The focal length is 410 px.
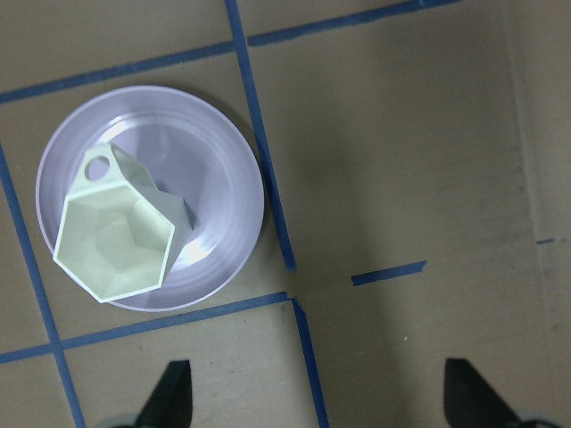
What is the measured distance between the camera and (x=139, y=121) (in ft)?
1.220

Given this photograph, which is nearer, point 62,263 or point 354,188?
point 62,263

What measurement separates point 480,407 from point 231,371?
32.7 cm

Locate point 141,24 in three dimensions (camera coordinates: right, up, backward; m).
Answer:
(-0.132, 0.168, -0.367)

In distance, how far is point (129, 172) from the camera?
30.6 centimetres

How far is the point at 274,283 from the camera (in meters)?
0.398

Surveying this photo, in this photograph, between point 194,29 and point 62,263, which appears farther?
point 194,29

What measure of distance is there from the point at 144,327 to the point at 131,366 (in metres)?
0.043

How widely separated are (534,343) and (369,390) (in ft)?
0.561

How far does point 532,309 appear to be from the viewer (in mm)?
406

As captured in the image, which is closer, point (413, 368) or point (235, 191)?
point (235, 191)

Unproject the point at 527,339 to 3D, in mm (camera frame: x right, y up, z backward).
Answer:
(237, -126, -410)

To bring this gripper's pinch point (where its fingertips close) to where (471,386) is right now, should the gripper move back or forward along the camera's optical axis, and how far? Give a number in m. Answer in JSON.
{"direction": "back", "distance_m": 0.036}

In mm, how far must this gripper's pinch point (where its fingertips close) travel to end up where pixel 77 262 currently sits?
217

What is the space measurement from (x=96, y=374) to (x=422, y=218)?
35.3 centimetres

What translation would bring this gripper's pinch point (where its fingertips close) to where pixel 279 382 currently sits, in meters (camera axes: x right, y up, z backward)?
(-0.021, -0.111, -0.250)

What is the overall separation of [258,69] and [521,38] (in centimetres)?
24.1

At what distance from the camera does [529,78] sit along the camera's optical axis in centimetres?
37.9

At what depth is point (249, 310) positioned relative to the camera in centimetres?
40.2

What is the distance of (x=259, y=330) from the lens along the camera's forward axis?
0.404 metres

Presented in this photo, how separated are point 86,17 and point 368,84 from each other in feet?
0.847

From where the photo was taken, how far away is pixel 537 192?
392 millimetres

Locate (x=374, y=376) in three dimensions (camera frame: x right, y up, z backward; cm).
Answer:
(8.5, -16.3, -41.2)

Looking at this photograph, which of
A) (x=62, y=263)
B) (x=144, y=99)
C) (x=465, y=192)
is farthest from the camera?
(x=465, y=192)

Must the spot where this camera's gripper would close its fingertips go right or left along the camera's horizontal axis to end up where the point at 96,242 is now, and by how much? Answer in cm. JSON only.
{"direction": "left", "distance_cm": 16.8}

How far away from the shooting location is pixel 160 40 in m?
0.369

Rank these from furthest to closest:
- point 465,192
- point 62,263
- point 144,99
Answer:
point 465,192, point 144,99, point 62,263
